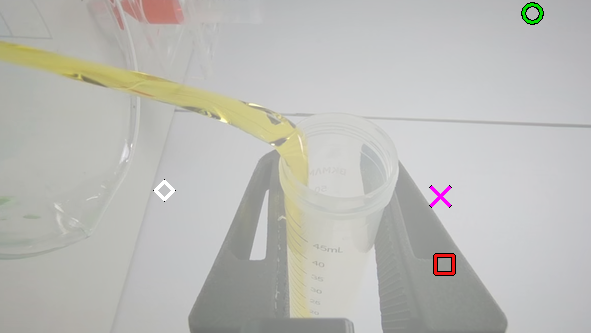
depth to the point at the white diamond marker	36 cm
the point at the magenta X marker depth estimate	35 cm
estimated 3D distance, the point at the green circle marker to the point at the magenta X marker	35 cm
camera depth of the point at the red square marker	11 cm
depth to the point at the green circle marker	48 cm
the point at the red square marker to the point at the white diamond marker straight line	32 cm
